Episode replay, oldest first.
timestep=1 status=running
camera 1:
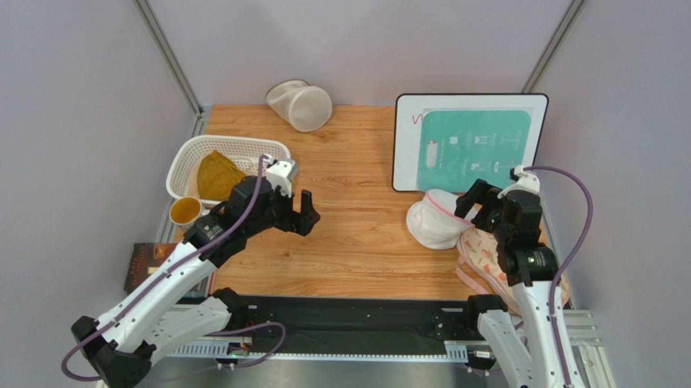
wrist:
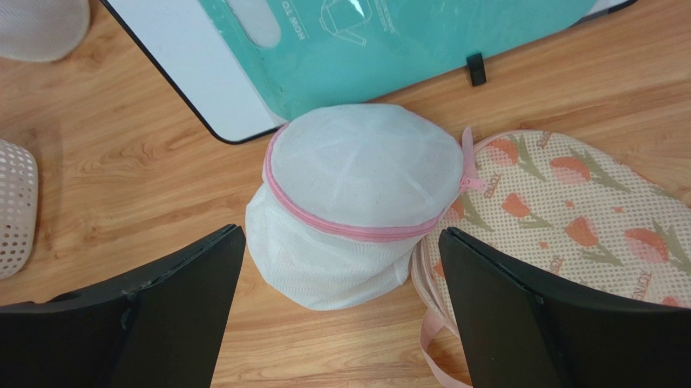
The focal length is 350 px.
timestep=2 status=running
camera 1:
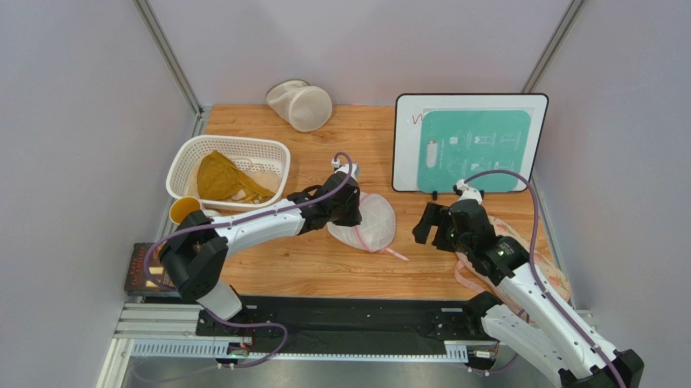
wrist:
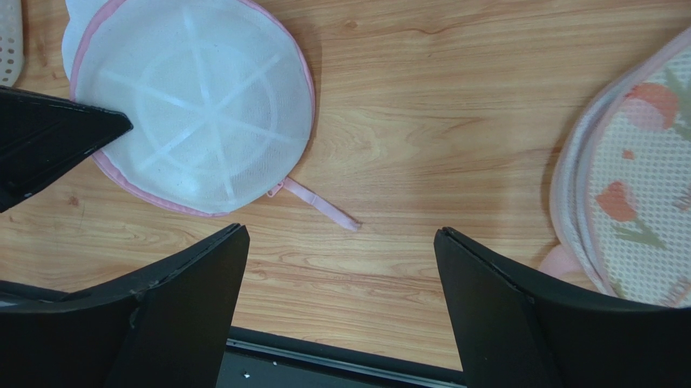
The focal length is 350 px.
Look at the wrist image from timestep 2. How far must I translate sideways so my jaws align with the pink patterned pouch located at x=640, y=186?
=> 16.3 cm right
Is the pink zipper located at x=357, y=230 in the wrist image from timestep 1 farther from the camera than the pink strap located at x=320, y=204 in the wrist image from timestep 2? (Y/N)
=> N
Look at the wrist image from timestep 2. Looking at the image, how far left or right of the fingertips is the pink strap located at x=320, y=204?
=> 1.7 cm left
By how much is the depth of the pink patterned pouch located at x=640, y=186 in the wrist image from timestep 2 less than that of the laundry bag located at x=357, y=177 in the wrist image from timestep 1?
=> 6.2 cm
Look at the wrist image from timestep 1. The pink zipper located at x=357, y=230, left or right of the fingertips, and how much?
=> 1.1 cm right
